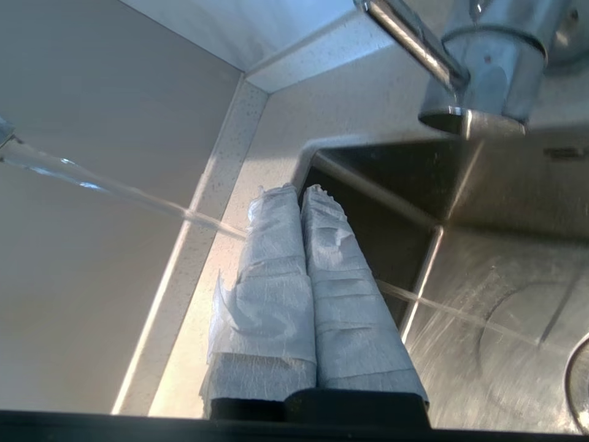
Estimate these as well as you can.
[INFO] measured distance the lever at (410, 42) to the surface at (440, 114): 49 millimeters
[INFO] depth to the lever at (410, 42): 146 millimeters
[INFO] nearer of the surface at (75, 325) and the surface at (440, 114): the surface at (440, 114)
